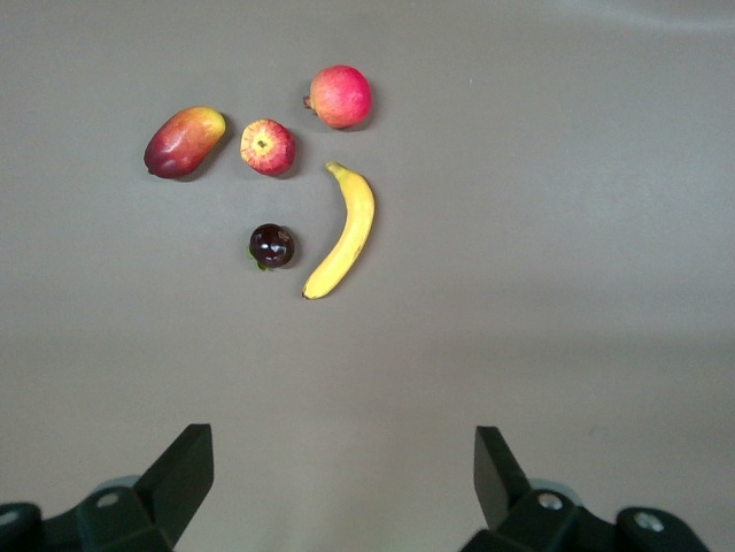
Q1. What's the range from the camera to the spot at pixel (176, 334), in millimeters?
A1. The spot at pixel (176, 334) sits about 660 mm away.

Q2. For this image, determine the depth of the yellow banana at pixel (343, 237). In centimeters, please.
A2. Close to 60.0 cm.

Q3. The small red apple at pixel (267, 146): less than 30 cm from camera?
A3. No.

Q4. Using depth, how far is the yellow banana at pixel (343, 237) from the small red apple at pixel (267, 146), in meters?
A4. 0.151 m or so.

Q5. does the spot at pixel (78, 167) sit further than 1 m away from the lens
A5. No.

